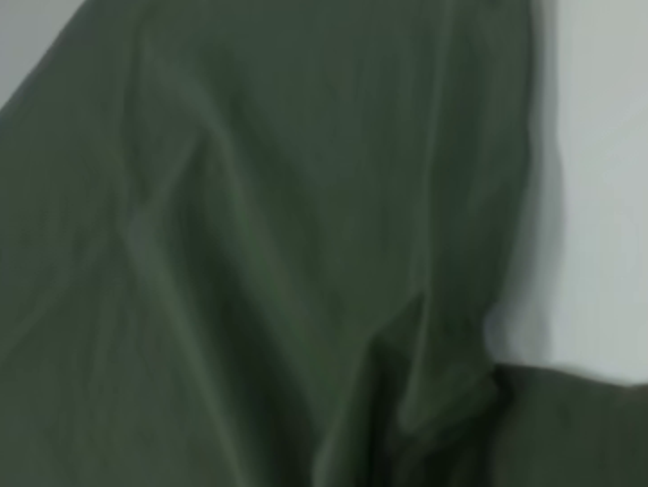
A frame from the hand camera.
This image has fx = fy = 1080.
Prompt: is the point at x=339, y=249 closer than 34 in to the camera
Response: yes

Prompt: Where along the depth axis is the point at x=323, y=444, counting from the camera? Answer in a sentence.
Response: Along the camera's viewing axis, the point at x=323, y=444 is 28.8 cm out.

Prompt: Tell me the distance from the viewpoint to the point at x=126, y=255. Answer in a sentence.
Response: The estimated depth of the point at x=126, y=255 from the camera is 49.4 cm.

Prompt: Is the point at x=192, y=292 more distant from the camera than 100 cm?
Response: no

